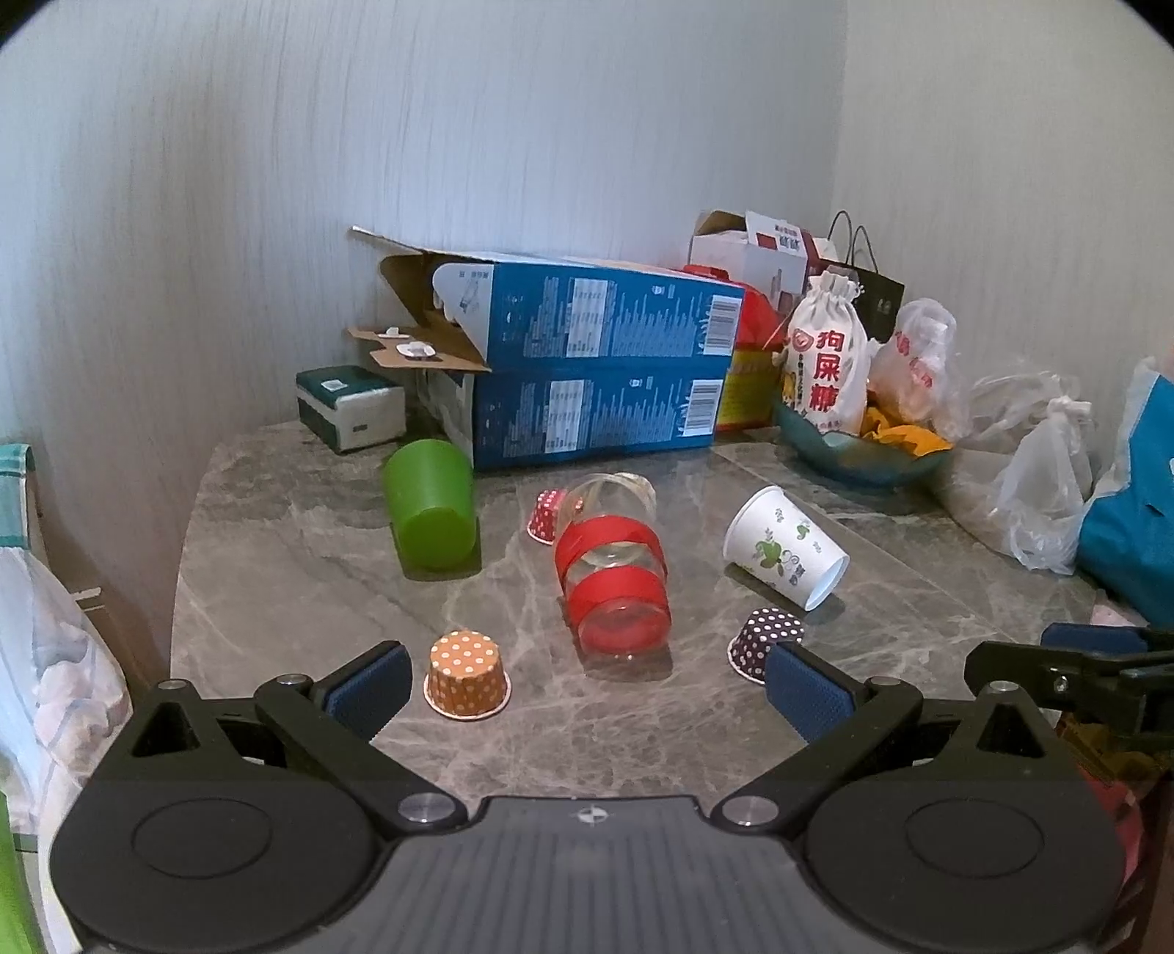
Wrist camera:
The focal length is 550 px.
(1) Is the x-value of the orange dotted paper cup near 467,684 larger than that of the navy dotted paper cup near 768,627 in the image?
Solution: no
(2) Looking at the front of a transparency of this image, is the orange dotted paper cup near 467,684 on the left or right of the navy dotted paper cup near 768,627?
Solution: left
